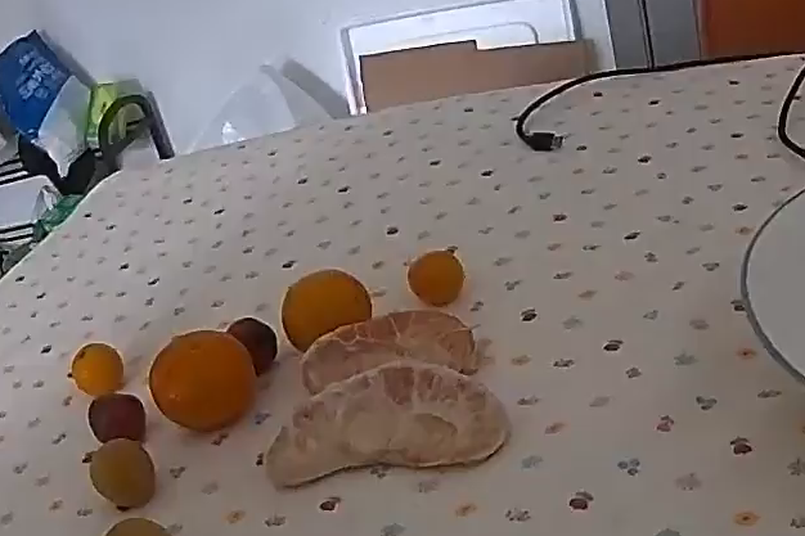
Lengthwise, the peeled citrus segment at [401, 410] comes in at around 8.3 cm.
